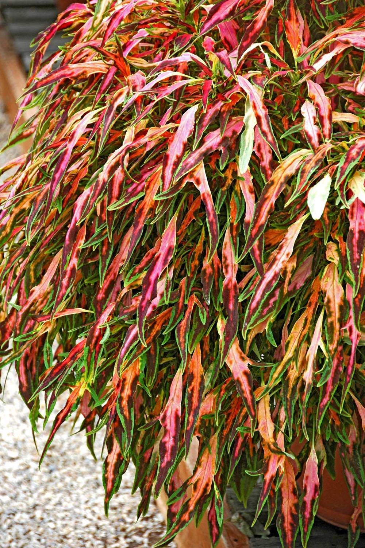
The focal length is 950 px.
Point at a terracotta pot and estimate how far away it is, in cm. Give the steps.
Location: (336, 499)
Edges: (336, 451), (341, 527)
Apparent span = sqrt((341 - 336)^2 + (527 - 451)^2) = 76 px
Physical span ≈ 8.7 cm
Distance = focal length * physical span / apparent span = 950 * 8.7 / 76 = 108.8 cm
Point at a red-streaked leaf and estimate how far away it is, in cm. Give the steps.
Location: (229, 295)
Edges: (223, 362), (228, 226)
Apparent span = sqrt((228 - 223)^2 + (362 - 226)^2) = 136 px
Physical span ≈ 11.6 cm
Distance = focal length * physical span / apparent span = 950 * 11.6 / 136 = 81.0 cm
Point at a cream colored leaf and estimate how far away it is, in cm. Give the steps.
Location: (319, 196)
Edges: (312, 218), (327, 173)
Apparent span = sqrt((327 - 312)^2 + (218 - 173)^2) = 47 px
Physical span ≈ 3.8 cm
Distance = focal length * physical span / apparent span = 950 * 3.8 / 47 = 76.8 cm
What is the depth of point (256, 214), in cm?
78.6
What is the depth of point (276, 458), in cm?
84.9
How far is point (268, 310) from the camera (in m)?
0.81
